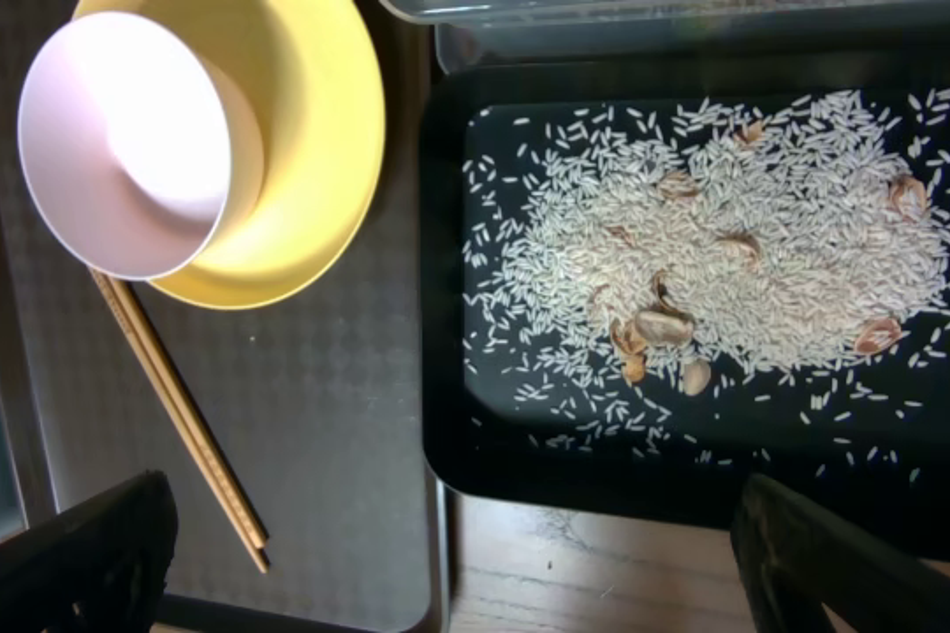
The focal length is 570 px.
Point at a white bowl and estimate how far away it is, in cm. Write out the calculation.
Pixel: (141, 152)
Edge pixels: (59, 240), (200, 61)
Apparent size = sqrt((200 - 59)^2 + (240 - 61)^2) = 228 px
Real size ≈ 11.4 cm
Depth = focal length * real size / apparent size = 570 * 11.4 / 228 = 28.5 cm
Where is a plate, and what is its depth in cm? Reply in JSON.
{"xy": [289, 46], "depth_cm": 27.8}
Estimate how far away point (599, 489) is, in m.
0.266
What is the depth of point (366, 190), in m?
0.271
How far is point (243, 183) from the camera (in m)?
0.267
